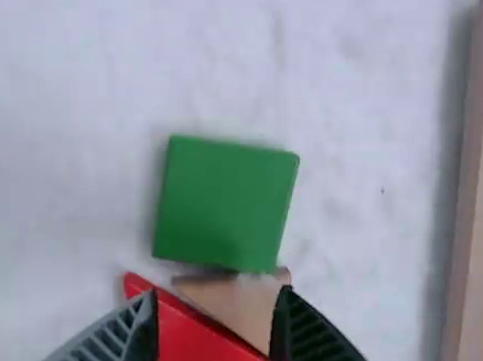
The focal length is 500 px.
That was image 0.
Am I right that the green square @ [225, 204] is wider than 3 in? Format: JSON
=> {"estimate": false}
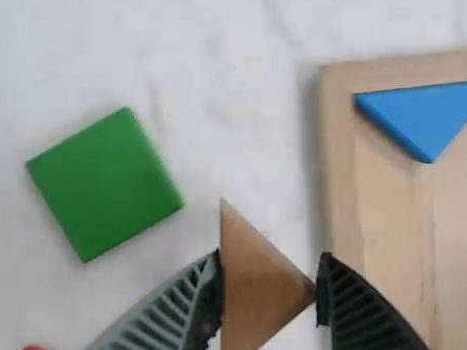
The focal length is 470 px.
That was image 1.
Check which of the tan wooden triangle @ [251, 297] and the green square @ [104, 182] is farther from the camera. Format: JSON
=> {"estimate": "green square"}
